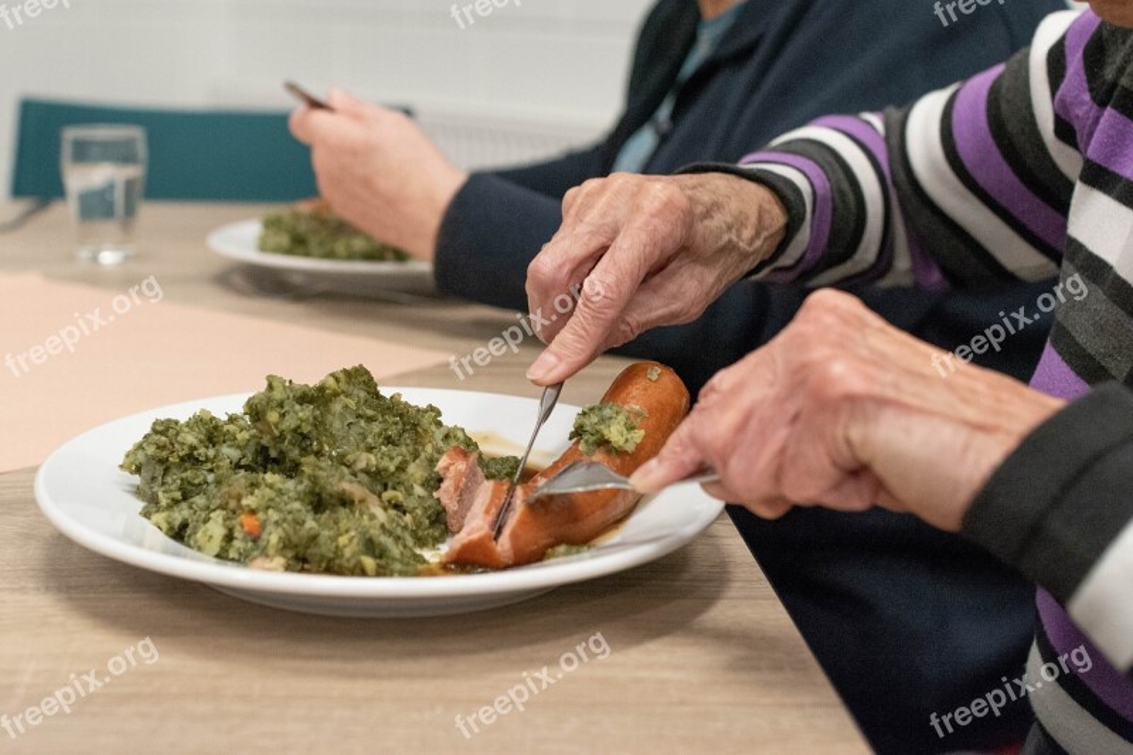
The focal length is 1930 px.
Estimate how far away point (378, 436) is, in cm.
81.2
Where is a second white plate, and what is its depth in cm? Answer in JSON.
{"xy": [320, 268], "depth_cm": 121.7}
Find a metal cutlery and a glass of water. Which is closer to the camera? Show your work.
Metal cutlery: pixel (523, 461), depth ≈ 83.3 cm
Glass of water: pixel (104, 187), depth ≈ 134.6 cm
Comparison: 83.3 < 134.6
Closer to the camera: metal cutlery
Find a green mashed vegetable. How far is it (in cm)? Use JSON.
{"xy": [306, 478], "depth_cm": 75.8}
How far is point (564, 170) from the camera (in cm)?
161.8
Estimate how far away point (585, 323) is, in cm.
87.1
